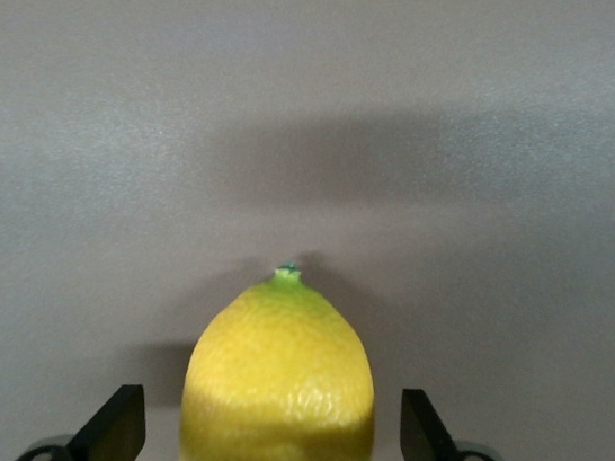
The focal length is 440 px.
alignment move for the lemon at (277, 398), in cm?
right: 0.4 centimeters, up: 2.5 centimeters
